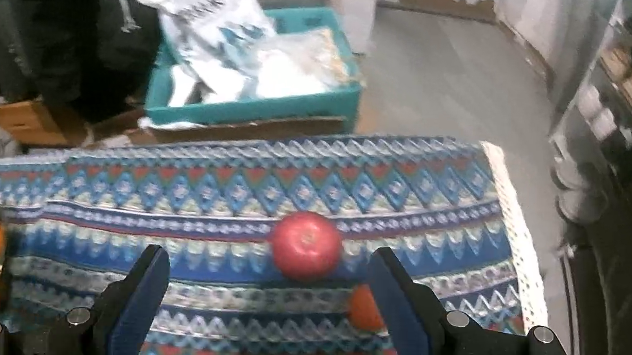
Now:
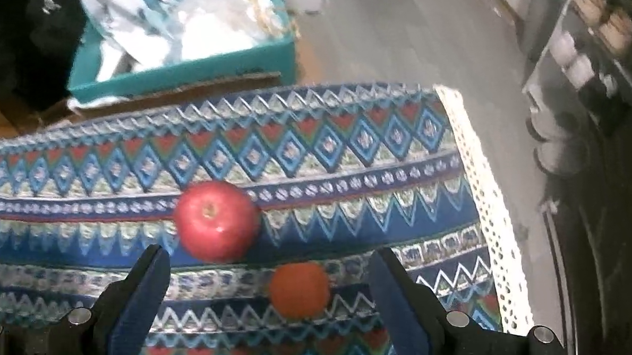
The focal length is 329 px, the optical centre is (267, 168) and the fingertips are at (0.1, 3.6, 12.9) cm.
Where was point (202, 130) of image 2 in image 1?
[289, 166]
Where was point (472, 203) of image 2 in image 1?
[507, 242]
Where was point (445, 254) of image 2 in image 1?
[484, 282]
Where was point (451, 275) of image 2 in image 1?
[489, 300]
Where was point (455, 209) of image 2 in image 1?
[494, 247]
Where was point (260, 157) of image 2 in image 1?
[339, 194]
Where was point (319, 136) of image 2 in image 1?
[389, 179]
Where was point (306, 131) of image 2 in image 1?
[378, 175]
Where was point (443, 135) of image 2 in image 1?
[487, 185]
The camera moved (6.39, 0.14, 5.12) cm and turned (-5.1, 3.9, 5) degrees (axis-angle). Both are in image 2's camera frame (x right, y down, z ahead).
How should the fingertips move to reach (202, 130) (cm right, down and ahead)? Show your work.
In image 1: (289, 166)
Lens distortion: small
With the camera's turn undone = (289, 166) rotated by (5.1, -3.9, -5) degrees = (265, 136)
Disparity in x = 265 - 202 = 63 px
Pixels from centre = 265 - 267 = -2 px
Depth = (focal length * move right - pixels from centre * move ahead) / disparity = (329 * 6.39 - (-2) * 5.12) / 63 = (2102.31 - (-10.24)) / 63 = 2112.55 / 63 = 33.5 cm
Right of the camera: about -6.8 cm
Down from the camera: about -4.0 cm
Offset = (right, down, depth) - fingertips = (-6.8, -4.0, 33.5) - (0.1, 3.6, 12.9) = (-6.9, -7.6, 20.6) cm
Between the fingers? no
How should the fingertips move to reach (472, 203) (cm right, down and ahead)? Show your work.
In image 1: (507, 242)
Lens distortion: too large to triangulate
Depth: about 25.5 cm
Right of the camera: about 18.6 cm
Down from the camera: about 3.2 cm
Offset = (right, down, depth) - fingertips = (18.6, 3.2, 25.5) - (0.1, 3.6, 12.9) = (18.5, -0.4, 12.6) cm
Between the fingers? no
